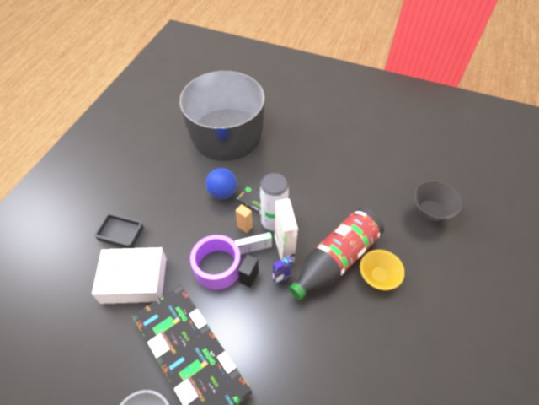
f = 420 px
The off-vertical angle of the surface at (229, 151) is 7°.
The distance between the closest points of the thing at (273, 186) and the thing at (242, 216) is 21 mm.
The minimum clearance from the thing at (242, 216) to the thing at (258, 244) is 33 mm.
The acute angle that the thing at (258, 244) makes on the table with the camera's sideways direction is 15°.
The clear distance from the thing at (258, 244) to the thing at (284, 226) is 11 mm.
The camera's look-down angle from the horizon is 55°.
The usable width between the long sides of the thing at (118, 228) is 51 mm.
